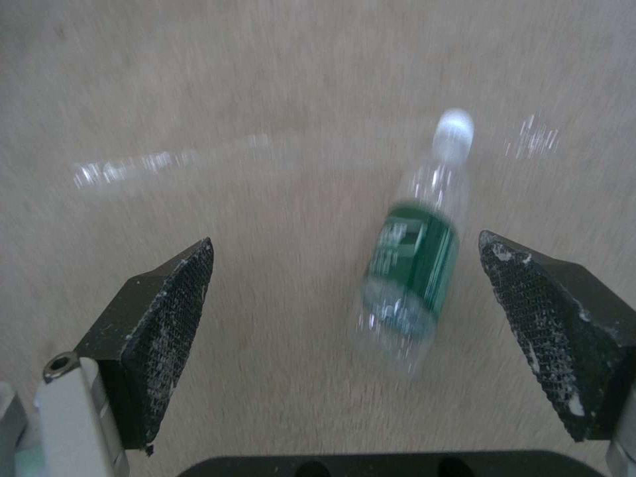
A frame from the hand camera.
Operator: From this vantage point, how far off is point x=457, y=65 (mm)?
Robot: 310mm.
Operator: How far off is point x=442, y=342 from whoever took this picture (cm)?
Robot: 22.9cm.
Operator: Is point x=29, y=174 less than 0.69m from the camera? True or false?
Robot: True.
